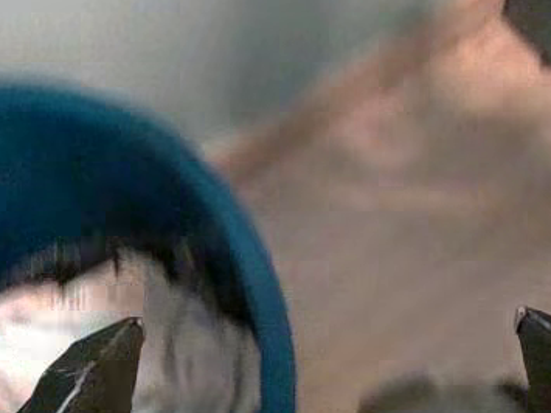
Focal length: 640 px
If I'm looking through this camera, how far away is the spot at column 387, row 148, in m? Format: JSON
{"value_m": 0.601}
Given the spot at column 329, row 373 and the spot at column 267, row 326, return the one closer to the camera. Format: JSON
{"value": "spot at column 267, row 326"}
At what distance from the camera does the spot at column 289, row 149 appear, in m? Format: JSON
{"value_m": 0.589}
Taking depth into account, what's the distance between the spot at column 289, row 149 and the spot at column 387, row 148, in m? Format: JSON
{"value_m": 0.094}
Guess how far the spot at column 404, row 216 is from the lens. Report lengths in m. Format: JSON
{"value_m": 0.572}
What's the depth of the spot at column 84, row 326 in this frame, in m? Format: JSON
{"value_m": 0.366}
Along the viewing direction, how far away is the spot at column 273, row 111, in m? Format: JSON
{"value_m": 0.552}
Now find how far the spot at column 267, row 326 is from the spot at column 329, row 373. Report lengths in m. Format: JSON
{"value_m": 0.279}
